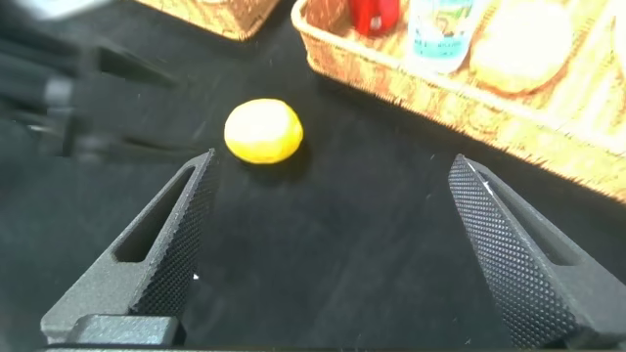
How far should the jaws open to grab the lemon at (261,131)?
[1] 2.6 cm [2] 14.2 cm [3] 8.0 cm [4] 4.5 cm
Answer:
[3]
Where along the depth axis is the lemon at (261,131), counting from the camera?
[1] 7.7 cm [2] 15.5 cm [3] 31.1 cm
Answer:
[3]
